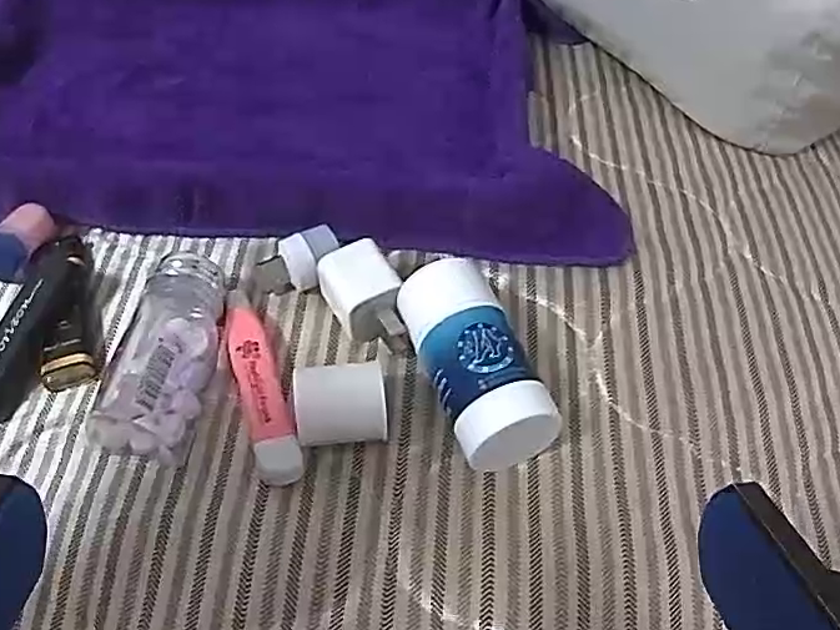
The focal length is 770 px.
**The purple towel at 125,92 never gets reached by a sideways scan starting at the image centre if the scan goes which way, left or right?**
right

**After a horizontal flip of this frame, like a selfie preview, where would the purple towel at 125,92 appear: right or left?**
right

